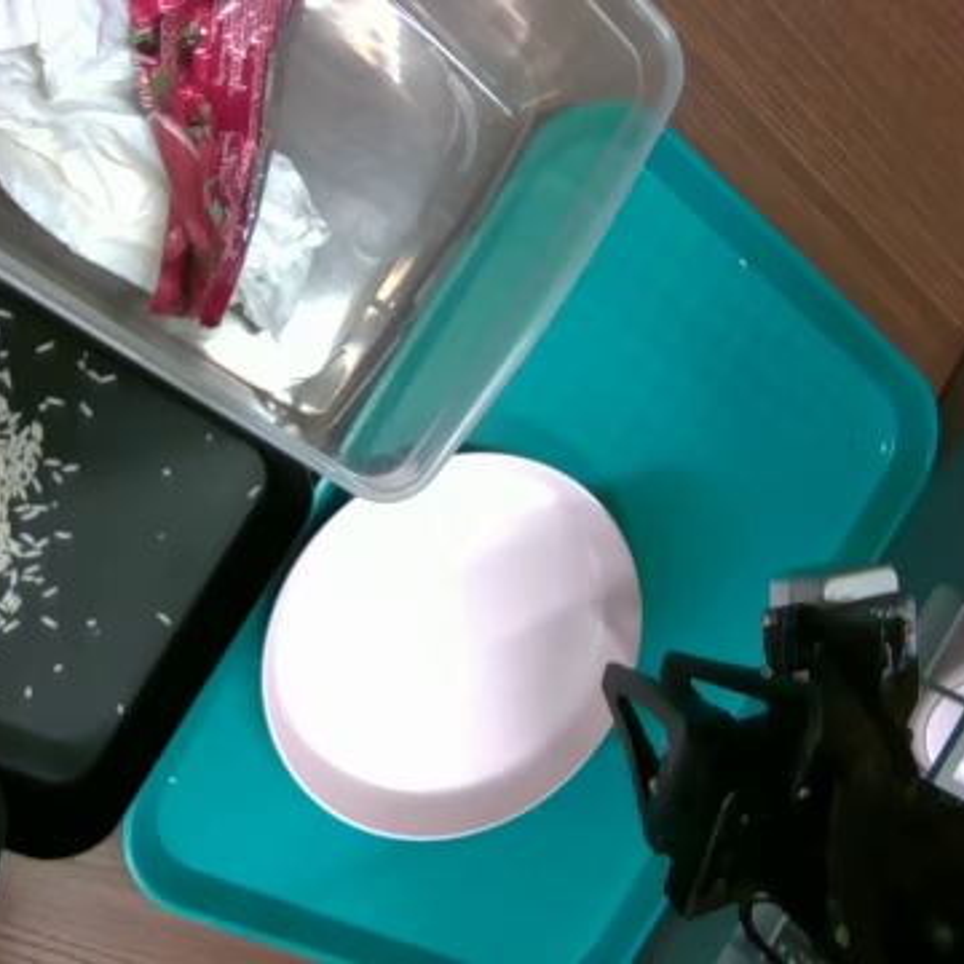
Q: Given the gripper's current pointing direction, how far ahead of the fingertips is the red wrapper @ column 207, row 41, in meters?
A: 0.248
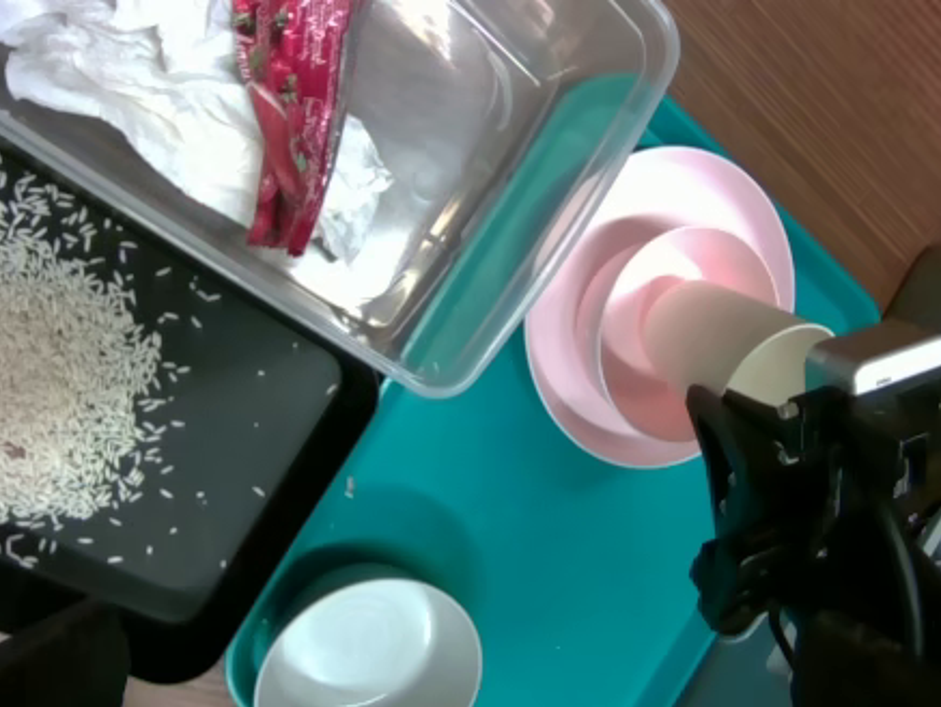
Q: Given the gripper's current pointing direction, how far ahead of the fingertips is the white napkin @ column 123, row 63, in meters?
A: 0.233
